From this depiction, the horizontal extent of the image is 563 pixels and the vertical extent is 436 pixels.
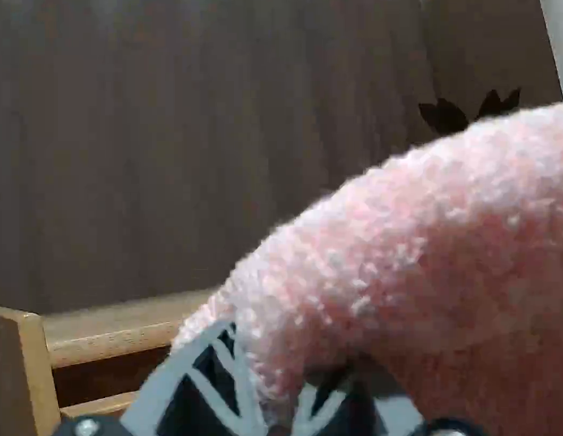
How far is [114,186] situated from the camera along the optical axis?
49.82 inches

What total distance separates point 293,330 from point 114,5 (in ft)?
4.72

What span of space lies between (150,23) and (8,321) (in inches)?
47.66

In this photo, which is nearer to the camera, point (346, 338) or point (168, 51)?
point (346, 338)

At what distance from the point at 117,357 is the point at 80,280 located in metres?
0.91

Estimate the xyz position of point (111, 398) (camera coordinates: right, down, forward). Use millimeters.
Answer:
(-108, 116, 330)

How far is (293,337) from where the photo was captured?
0.10 metres

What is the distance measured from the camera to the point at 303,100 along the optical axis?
1602 millimetres

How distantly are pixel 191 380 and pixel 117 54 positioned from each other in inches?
53.77

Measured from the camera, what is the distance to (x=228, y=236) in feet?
4.61

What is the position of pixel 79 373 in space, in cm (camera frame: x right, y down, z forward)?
(-12.7, 9.9, 32.5)

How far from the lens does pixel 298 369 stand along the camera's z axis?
0.10m

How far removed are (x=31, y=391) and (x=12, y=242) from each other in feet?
3.03

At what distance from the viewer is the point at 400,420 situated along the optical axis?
85 millimetres

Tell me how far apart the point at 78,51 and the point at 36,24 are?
0.12 m

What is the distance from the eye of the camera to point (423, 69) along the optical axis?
6.720 feet

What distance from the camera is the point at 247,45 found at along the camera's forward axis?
153.2 centimetres

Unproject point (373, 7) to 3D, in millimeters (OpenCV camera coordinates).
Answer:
(350, -793, 1905)

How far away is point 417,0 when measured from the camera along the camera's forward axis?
2110 mm
